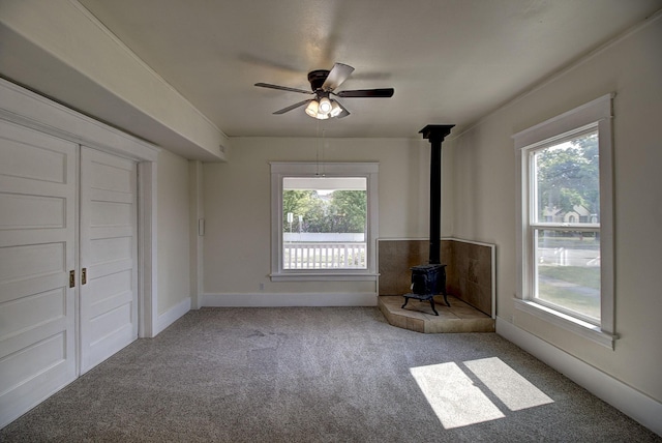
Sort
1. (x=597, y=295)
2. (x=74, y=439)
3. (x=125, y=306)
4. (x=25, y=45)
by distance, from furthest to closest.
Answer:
1. (x=125, y=306)
2. (x=597, y=295)
3. (x=74, y=439)
4. (x=25, y=45)

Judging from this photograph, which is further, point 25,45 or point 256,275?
point 256,275

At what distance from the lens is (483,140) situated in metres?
4.09

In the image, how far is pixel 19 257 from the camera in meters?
2.25

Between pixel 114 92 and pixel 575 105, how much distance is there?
143 inches

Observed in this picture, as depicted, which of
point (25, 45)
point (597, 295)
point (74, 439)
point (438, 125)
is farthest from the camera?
point (438, 125)

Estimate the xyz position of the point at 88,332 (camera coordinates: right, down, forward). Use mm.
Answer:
(-2243, 1028, 2873)

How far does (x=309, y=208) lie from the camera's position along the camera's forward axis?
5113 millimetres

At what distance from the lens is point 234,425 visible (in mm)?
2113

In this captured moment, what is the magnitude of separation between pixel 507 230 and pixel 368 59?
248cm

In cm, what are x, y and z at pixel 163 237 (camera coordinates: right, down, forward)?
(-216, 21, 402)

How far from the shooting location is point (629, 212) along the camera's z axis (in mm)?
2189

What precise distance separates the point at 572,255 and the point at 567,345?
794 mm

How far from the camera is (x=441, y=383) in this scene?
2635 mm

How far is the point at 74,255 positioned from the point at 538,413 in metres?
3.92

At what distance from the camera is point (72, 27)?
183 centimetres

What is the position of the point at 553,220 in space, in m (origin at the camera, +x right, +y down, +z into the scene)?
(2.14, 0.00, 2.98)

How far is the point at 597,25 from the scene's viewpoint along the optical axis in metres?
2.07

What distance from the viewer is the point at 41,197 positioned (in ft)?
7.91

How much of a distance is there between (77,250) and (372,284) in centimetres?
374

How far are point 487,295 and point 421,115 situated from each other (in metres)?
2.43

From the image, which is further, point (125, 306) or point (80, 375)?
point (125, 306)

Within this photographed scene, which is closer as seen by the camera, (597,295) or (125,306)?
(597,295)
